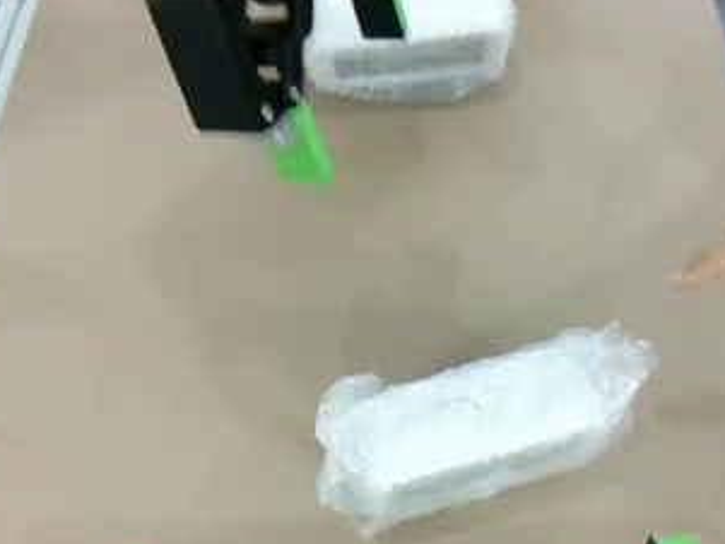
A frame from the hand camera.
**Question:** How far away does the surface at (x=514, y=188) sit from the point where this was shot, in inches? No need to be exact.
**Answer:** 24 in

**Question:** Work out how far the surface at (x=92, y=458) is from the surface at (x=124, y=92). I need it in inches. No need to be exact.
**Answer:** 12 in

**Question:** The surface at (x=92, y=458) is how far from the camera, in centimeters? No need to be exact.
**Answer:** 53 cm

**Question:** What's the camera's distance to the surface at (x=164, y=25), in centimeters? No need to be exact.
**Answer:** 27 cm

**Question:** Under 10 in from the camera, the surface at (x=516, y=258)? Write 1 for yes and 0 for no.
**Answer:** 0

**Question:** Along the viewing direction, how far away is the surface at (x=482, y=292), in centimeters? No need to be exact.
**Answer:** 57 cm

